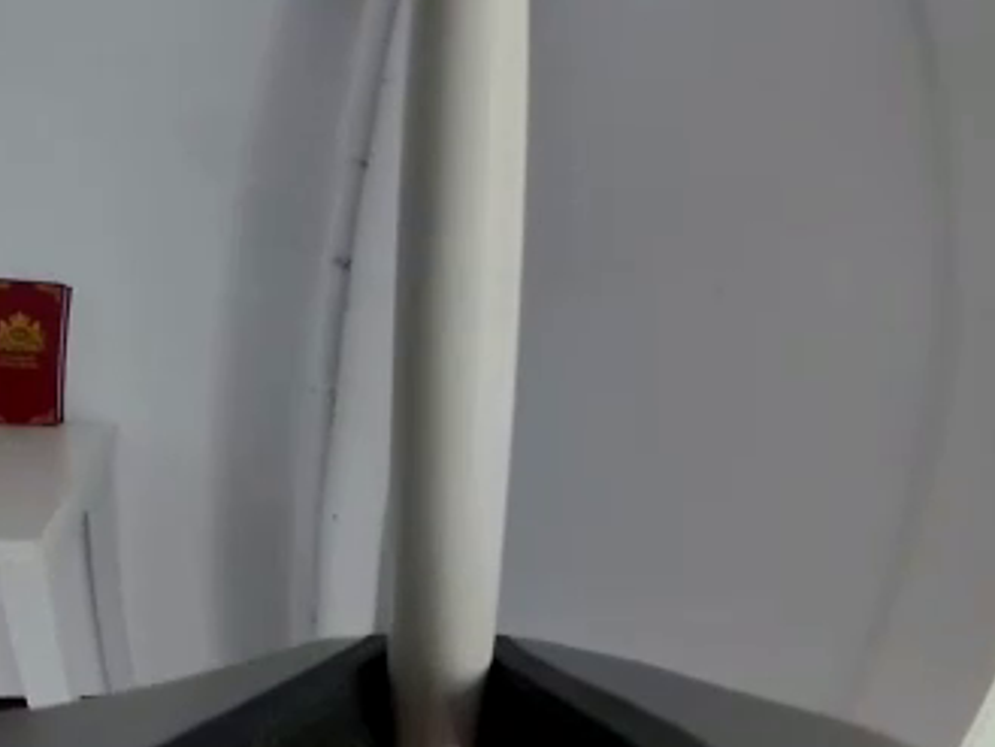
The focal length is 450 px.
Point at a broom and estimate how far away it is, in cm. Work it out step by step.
Pixel: (458, 261)
Endpoints: (393, 386), (514, 391)
Size in the image = sqrt((514 - 393)^2 + (391 - 386)^2) = 121 px
Actual size ≈ 2.2 cm
Distance = focal length * actual size / size in the image = 450 * 2.2 / 121 = 8.2 cm
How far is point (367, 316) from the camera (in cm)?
56.0
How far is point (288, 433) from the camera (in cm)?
99.6
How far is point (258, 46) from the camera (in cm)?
80.2
